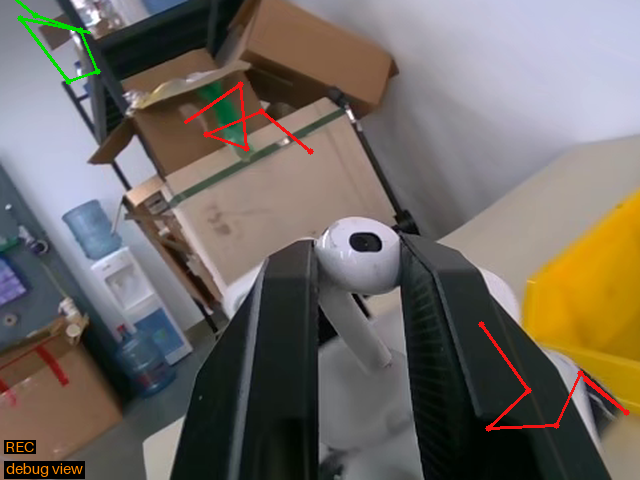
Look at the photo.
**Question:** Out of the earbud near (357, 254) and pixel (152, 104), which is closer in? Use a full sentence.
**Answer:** Between the earbud near (357, 254) and pixel (152, 104), the one that comes first in depth is the earbud near (357, 254).

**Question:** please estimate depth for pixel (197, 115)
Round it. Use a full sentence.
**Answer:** The depth at pixel (197, 115) is 102 centimetres.

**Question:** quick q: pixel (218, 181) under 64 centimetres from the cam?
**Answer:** Nope.

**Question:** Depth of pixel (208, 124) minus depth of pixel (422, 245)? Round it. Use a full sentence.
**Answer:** From the camera, pixel (208, 124) is more distant than pixel (422, 245) by 93 centimetres.

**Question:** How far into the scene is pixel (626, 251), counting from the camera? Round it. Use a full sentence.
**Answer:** Pixel (626, 251) appears at a camera distance of 41 centimetres.

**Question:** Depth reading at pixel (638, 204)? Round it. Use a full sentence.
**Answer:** The z-distance from the camera to pixel (638, 204) is 42 centimetres.

